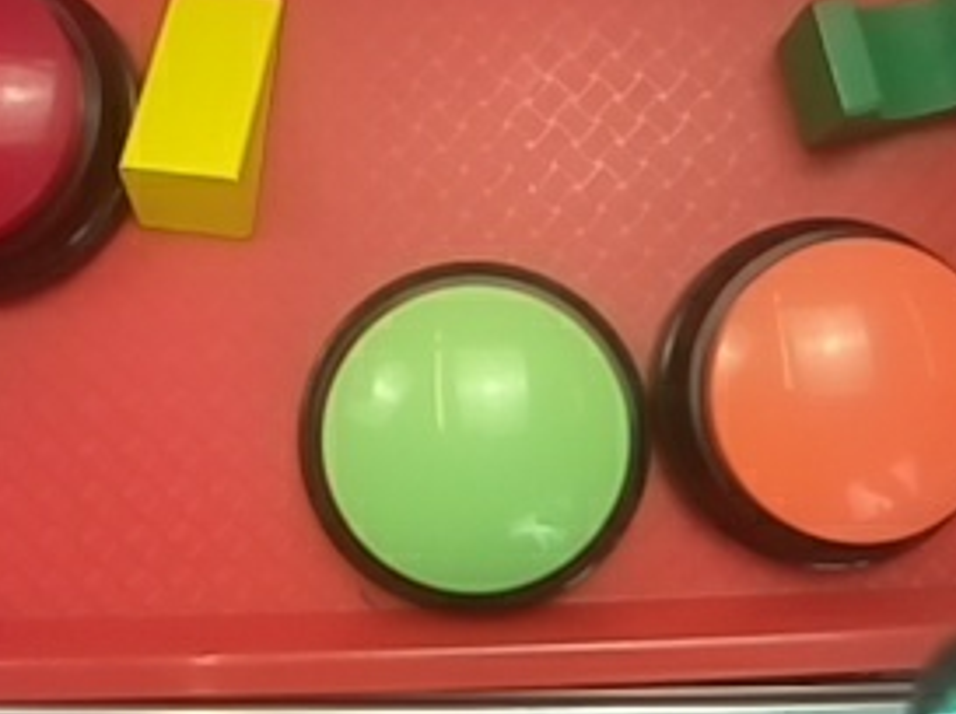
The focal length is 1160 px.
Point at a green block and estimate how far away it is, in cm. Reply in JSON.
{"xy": [915, 43], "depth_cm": 29.1}
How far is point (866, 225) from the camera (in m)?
0.285
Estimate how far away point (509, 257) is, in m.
0.301
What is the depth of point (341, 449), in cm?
26.8
